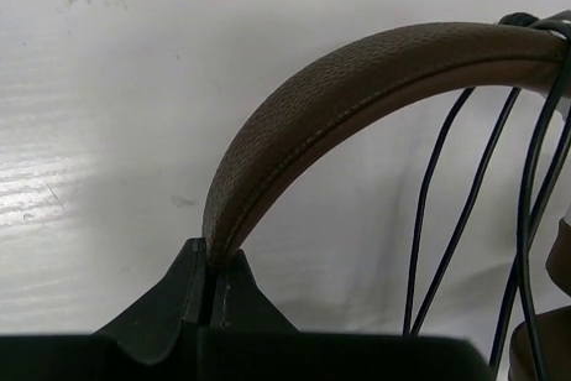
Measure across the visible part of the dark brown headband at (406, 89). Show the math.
Actual size ≈ 8.8 cm
Edges: (207, 196), (520, 28)
Size in pixels = sqrt((520 - 207)^2 + (196 - 28)^2) = 355 px
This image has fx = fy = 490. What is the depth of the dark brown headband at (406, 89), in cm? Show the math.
Depth = focal length * actual size / size in pixels = 490 * 8.8 / 355 = 12.1 cm
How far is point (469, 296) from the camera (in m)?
0.23
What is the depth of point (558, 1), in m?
0.23
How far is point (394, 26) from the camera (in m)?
0.21
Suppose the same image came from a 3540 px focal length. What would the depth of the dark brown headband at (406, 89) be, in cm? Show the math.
Depth = focal length * actual size / size in pixels = 3540 * 8.8 / 355 = 87.8 cm
